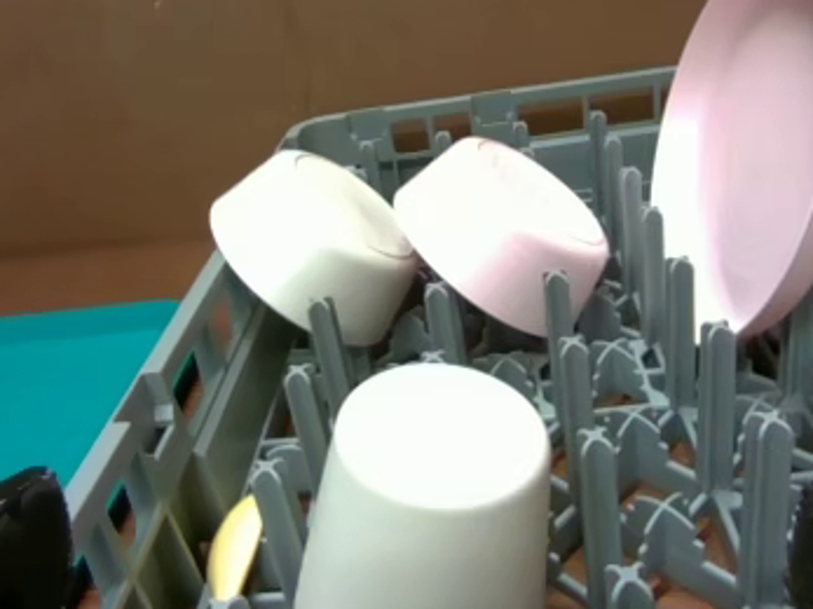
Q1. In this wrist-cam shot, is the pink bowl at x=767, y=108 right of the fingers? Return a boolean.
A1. true

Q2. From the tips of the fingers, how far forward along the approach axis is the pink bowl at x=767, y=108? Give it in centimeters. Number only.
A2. 29.1

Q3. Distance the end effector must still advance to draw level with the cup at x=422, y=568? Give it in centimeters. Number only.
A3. 6.1

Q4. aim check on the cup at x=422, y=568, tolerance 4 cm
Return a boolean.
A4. false

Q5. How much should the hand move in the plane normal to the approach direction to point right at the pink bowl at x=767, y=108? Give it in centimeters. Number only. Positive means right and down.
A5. 16.3, 2.7

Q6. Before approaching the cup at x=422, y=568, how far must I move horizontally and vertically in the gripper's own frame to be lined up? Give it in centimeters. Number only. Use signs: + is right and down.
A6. -0.2, 7.8

